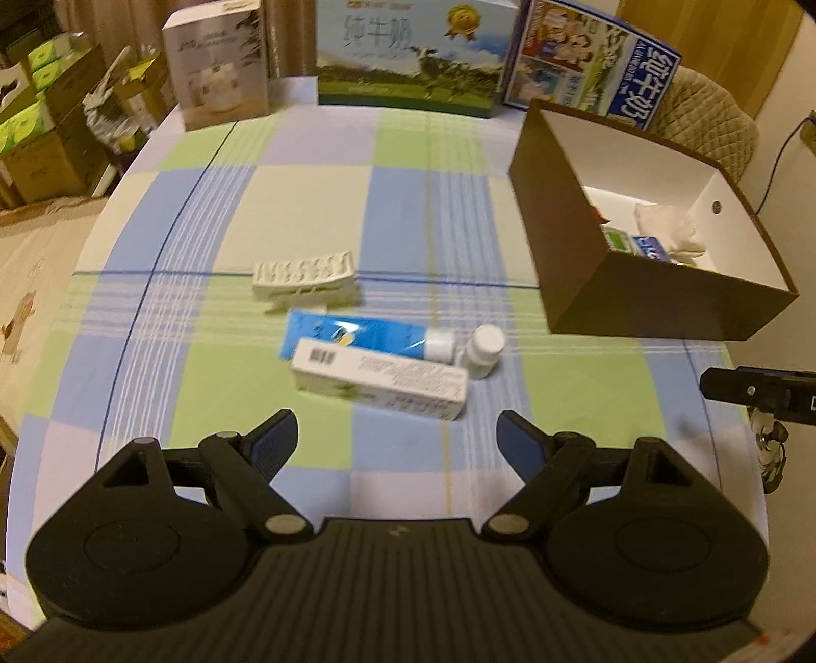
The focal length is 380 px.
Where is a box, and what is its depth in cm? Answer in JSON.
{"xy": [599, 291], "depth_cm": 28.0}
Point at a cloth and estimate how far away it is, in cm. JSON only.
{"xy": [159, 343], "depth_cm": 29.6}
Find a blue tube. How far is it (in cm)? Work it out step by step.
Position in the image: (361, 332)
Endpoints: (285, 335), (453, 337)
Size in the image = √((453 - 285)² + (337 - 335)²) = 168 px
True size ≈ 14.0 cm
Distance from the camera = focal length · true size / size in the image = 380 · 14.0 / 168 = 31.7 cm
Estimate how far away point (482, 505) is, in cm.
25.4
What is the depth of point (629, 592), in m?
0.04
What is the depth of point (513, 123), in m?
0.54
